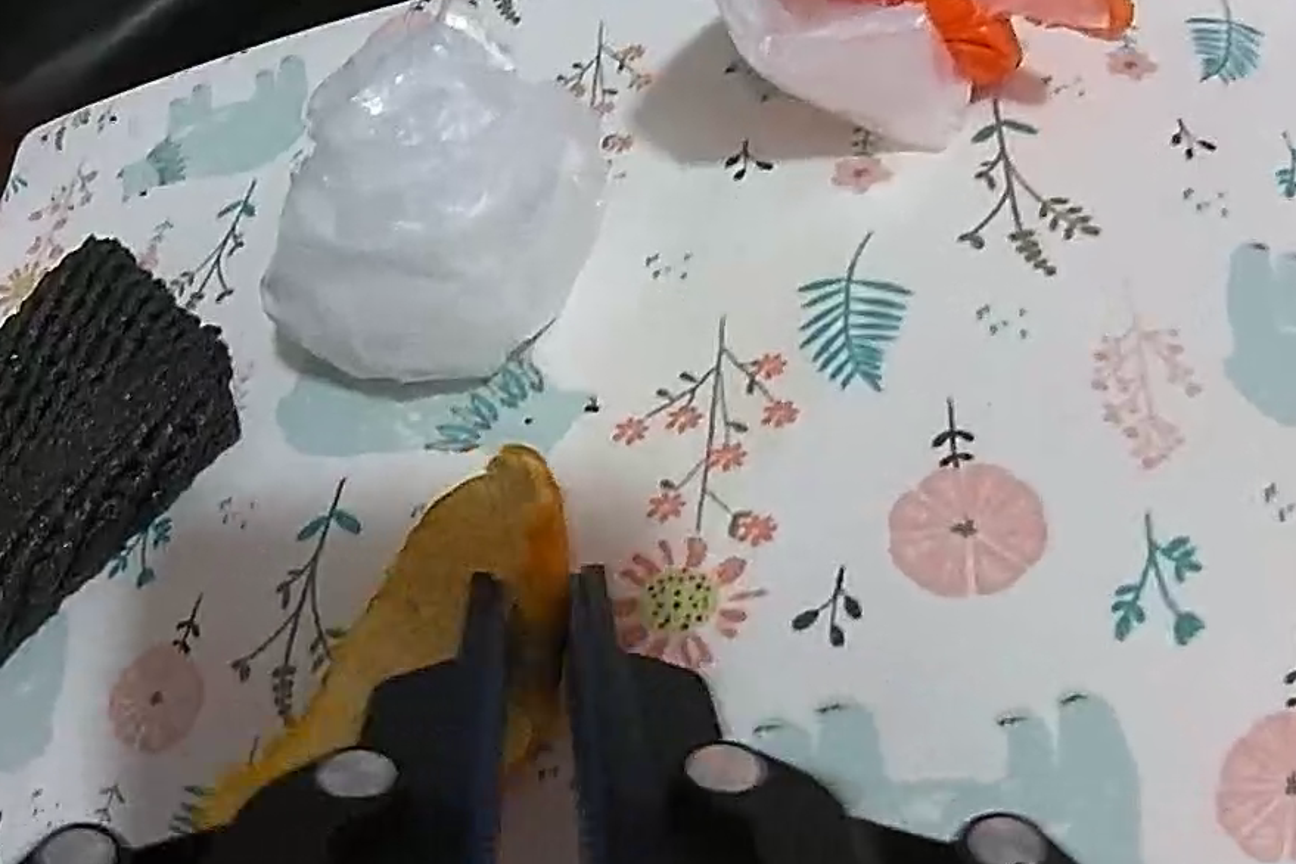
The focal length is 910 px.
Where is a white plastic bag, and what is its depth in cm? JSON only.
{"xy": [443, 213], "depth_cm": 13.0}
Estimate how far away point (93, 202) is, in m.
0.249
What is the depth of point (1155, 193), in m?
0.135
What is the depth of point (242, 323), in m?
0.196
